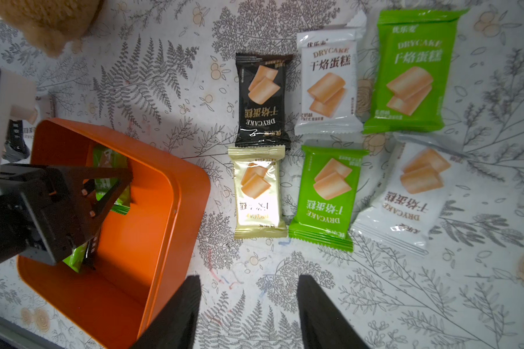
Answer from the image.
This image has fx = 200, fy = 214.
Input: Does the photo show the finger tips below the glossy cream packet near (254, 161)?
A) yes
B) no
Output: A
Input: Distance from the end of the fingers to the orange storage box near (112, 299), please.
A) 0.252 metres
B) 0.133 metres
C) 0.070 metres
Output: A
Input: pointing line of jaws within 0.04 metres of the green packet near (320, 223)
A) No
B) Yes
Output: A
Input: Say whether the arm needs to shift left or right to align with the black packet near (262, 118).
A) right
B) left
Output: A
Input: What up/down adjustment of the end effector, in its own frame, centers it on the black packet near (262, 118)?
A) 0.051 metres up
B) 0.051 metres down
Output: A
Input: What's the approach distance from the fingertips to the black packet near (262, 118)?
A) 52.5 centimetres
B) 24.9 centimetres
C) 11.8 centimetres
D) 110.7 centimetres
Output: C
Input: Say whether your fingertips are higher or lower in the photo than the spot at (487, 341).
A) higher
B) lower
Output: A
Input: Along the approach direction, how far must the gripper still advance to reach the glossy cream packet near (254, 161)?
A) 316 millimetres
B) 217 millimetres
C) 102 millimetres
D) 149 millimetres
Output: C
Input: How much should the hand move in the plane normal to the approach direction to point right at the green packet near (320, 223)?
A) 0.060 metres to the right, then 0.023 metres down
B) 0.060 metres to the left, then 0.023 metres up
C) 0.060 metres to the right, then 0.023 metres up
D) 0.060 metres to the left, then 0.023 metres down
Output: A
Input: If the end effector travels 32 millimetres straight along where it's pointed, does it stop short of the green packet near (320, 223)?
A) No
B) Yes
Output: B
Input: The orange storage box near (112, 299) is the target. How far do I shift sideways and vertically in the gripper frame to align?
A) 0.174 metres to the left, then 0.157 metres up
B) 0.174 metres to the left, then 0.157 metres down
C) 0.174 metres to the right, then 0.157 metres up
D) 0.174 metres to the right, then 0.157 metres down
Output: B
